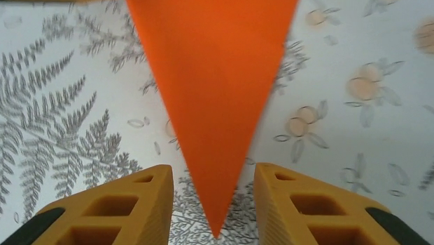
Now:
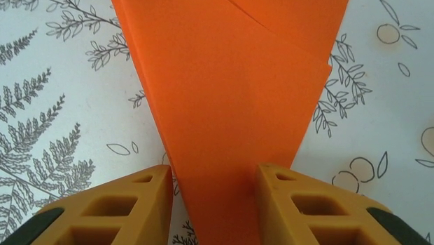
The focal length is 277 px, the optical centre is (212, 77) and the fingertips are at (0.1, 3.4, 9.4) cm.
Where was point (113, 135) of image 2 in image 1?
[131, 114]
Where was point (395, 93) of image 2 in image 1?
[325, 57]
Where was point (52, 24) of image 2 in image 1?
[84, 46]
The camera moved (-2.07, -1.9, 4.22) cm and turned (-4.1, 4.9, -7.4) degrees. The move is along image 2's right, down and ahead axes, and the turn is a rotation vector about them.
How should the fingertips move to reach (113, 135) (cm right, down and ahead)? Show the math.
In image 1: (131, 114)
Lens distortion: small
With the camera's turn undone = (131, 114) rotated by (4.1, -4.9, 7.4) degrees = (102, 82)
Disparity in y = 82 − 135 = -53 px
Pixels from centre = 82 − 77 = 5 px
Depth = (focal length × move down − pixels from centre × move ahead) / disparity = (277 × (-1.9) − 5 × 4.22) / (-53) = (-526.3 − 21.1) / (-53) = -547.4 / (-53) = 10.3 cm
Right of the camera = (x − centre x) × depth / focal length = (113 − 212) × 10.3 / 277 = -3.7 cm
Down from the camera = (y − centre y) × depth / focal length = (135 − 77) × 10.3 / 277 = 2.2 cm
Offset = (right, down, depth) − fingertips = (-3.7, 2.2, 10.3) − (0.1, 3.4, 9.4) = (-3.8, -1.2, 0.9) cm
If I closed now, would that point be between the fingertips? maybe
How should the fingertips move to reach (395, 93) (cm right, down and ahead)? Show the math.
In image 1: (325, 57)
Lens distortion: small
With the camera's turn undone = (325, 57) rotated by (4.1, -4.9, 7.4) degrees = (302, 51)
Disparity in x = 302 − 395 = -93 px
Pixels from centre = 302 − 212 = 90 px
Depth = (focal length × move right − pixels from centre × move ahead) / disparity = (277 × (-2.07) − 90 × 4.22) / (-93) = (-573.39 − 379.8) / (-93) = -953.19 / (-93) = 10.2 cm
Right of the camera = (x − centre x) × depth / focal length = (395 − 212) × 10.2 / 277 = 6.7 cm
Down from the camera = (y − centre y) × depth / focal length = (93 − 77) × 10.2 / 277 = 0.6 cm
Offset = (right, down, depth) − fingertips = (6.7, 0.6, 10.2) − (0.1, 3.4, 9.4) = (6.6, -2.8, 0.8) cm
If I closed now, would that point be between the fingertips? no
